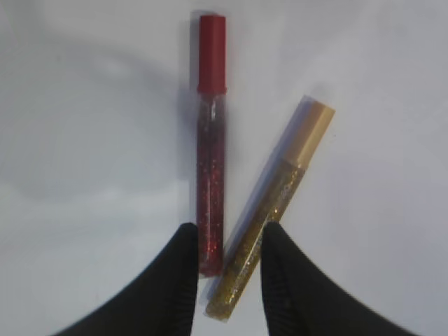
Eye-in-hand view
Want the gold glue pen at (311, 118) farther from the image centre? Push it from which side, left or right?
Answer: left
If you numbered the red-capped colored glue pen at (212, 90) and the gold glue pen at (311, 118) from left to right, which would get number 1: the gold glue pen at (311, 118) or the red-capped colored glue pen at (212, 90)?
Answer: the red-capped colored glue pen
